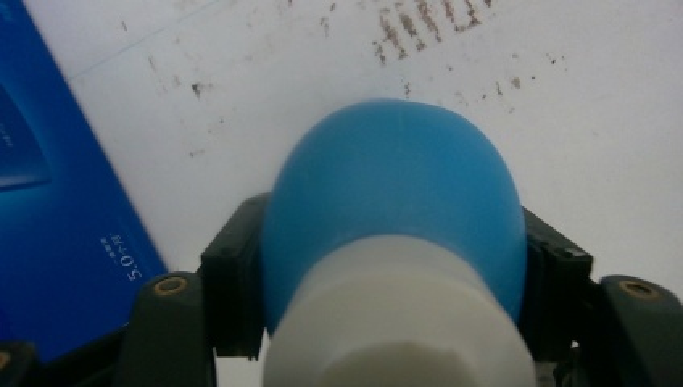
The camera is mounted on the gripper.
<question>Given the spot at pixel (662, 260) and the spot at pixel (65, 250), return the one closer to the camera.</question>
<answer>the spot at pixel (65, 250)</answer>
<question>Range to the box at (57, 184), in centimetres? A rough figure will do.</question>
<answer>20 centimetres</answer>
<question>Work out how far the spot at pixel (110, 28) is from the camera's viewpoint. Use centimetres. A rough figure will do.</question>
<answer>22 centimetres</answer>
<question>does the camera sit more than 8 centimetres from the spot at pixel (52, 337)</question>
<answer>yes</answer>
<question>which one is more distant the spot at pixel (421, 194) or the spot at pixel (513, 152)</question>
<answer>the spot at pixel (513, 152)</answer>
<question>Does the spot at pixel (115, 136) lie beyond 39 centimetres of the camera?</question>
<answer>no</answer>
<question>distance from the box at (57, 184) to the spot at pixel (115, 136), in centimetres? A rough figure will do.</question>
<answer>5 centimetres</answer>
